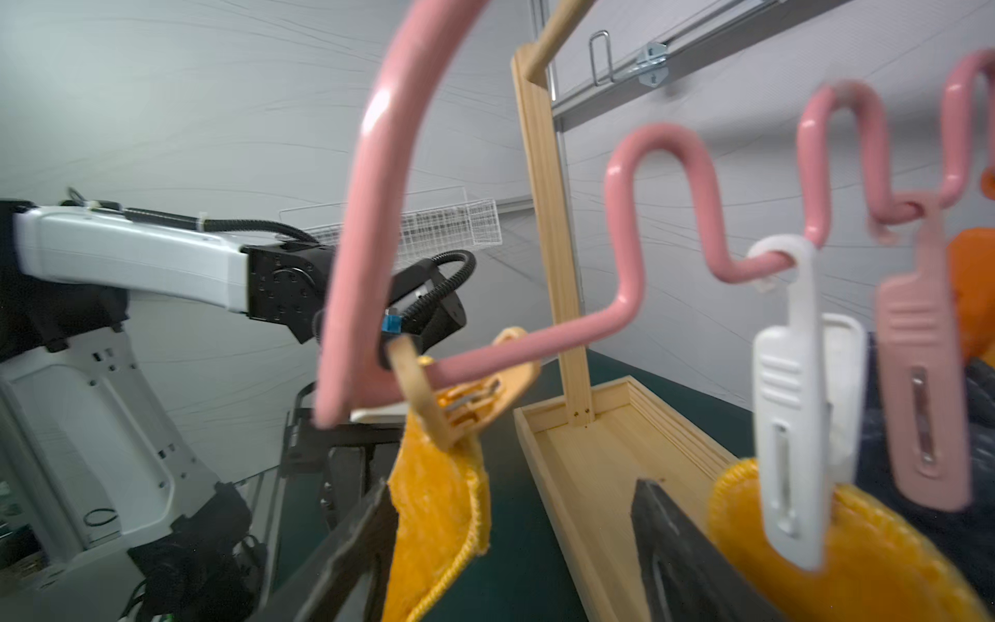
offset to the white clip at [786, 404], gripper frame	7 cm right, 2 cm up, 1 cm forward
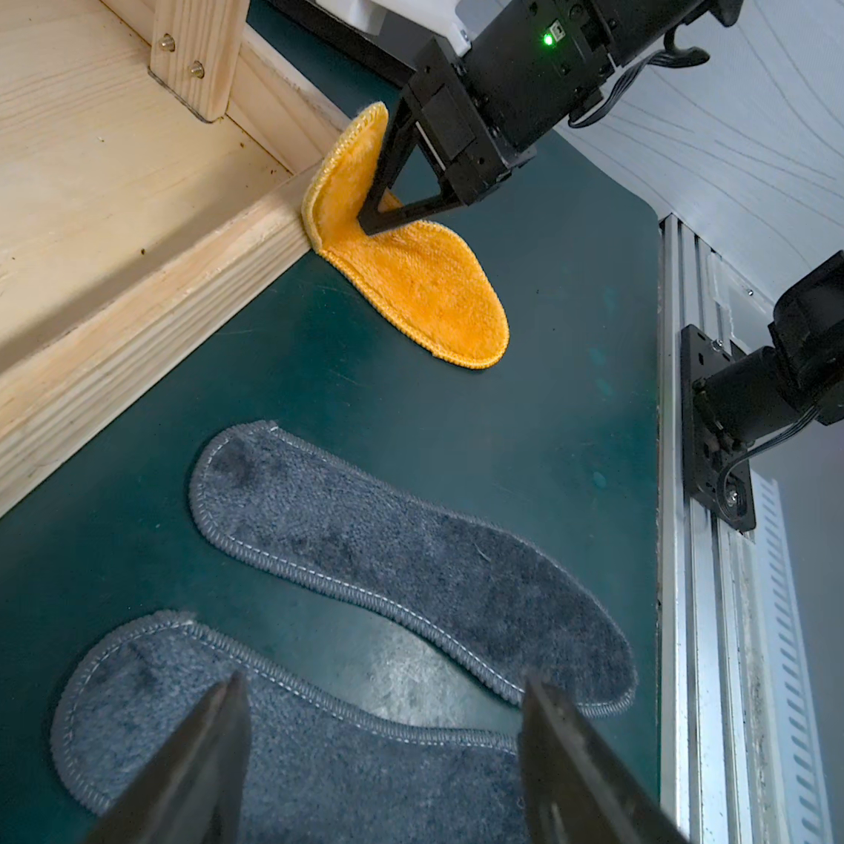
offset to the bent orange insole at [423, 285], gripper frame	2 cm right, 2 cm up, 28 cm forward
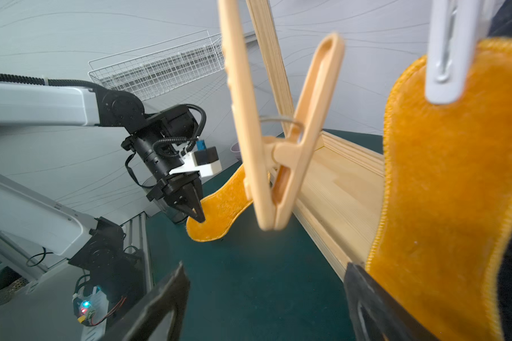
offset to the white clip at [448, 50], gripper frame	7 cm right, 9 cm up, 3 cm forward
